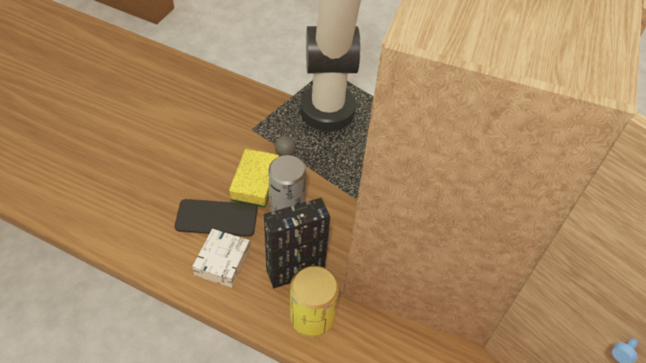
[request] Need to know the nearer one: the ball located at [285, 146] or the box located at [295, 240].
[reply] The box.
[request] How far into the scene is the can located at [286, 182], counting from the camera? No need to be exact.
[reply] 105 centimetres.
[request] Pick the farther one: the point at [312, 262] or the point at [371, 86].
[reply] The point at [371, 86].
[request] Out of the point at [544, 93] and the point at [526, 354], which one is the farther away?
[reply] The point at [526, 354].
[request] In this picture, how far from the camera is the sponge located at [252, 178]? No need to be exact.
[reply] 116 centimetres.
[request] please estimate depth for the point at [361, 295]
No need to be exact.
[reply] 103 centimetres.
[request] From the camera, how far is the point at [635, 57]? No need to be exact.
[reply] 63 centimetres.
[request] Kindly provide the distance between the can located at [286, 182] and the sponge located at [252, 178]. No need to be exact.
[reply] 13 centimetres.
